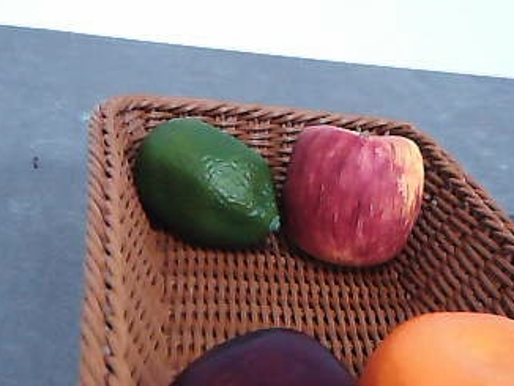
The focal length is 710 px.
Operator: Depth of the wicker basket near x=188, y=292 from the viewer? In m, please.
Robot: 0.339m
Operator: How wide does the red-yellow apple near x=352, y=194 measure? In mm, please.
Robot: 68mm
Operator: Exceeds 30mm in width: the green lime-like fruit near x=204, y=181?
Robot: yes
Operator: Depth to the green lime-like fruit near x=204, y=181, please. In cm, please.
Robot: 34.8cm
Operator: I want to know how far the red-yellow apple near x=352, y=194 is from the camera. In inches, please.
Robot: 13.4in
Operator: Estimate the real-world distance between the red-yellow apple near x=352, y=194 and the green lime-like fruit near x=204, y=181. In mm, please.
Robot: 72mm
